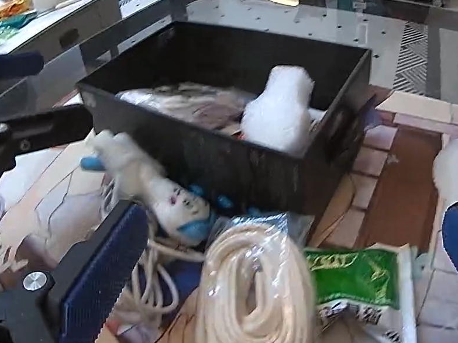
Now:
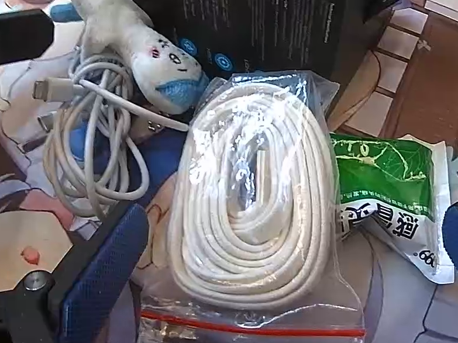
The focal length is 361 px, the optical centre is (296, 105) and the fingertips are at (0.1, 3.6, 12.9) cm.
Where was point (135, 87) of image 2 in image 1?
[159, 226]
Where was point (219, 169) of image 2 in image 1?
[229, 287]
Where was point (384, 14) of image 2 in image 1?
[353, 143]
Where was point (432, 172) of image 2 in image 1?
[397, 270]
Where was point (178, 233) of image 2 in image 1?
[202, 333]
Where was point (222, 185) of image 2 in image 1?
[232, 298]
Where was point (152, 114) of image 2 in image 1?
[176, 247]
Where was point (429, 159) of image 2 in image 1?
[394, 260]
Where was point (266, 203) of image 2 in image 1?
[263, 309]
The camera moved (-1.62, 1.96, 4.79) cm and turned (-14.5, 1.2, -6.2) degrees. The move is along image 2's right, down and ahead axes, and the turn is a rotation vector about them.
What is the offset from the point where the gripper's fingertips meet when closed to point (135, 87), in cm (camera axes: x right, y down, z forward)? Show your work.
In image 1: (159, 226)
Lens distortion: too large to triangulate
Depth by eye ~ 15.3 cm
Right of the camera ~ -7.3 cm
Down from the camera ~ -0.8 cm
From the fingertips = (right, down, depth) - fingertips = (-7.3, -0.8, 15.3) - (0.1, 3.6, 12.9) = (-7.4, -4.4, 2.4) cm
If I closed now, would that point be between the fingertips? no
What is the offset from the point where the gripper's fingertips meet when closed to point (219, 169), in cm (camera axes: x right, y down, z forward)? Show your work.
In image 1: (229, 287)
Lens distortion: too large to triangulate
Depth by eye ~ 12.3 cm
Right of the camera = (x - centre x) * depth / focal length = (219 - 296) * 12.3 / 361 = -2.6 cm
Down from the camera = (y - centre y) * depth / focal length = (169 - 105) * 12.3 / 361 = 2.2 cm
From the fingertips = (right, down, depth) - fingertips = (-2.6, 2.2, 12.3) - (0.1, 3.6, 12.9) = (-2.7, -1.4, -0.6) cm
If I closed now, would that point be between the fingertips? maybe
